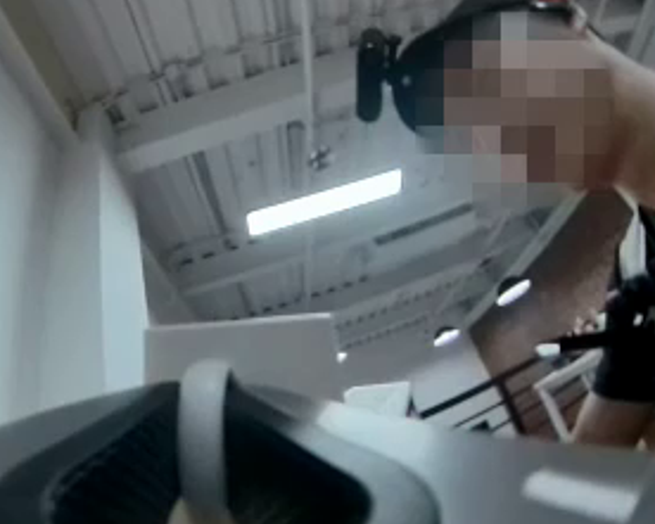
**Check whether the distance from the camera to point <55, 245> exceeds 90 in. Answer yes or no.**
No.

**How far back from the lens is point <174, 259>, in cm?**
It's 326.9 cm away.

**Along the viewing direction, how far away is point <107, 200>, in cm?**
140.5 cm.

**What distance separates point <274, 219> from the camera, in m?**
Depth: 2.365 m.

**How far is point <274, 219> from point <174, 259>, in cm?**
Roughly 146.1 cm.

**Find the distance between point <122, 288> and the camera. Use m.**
1.321 m or so.

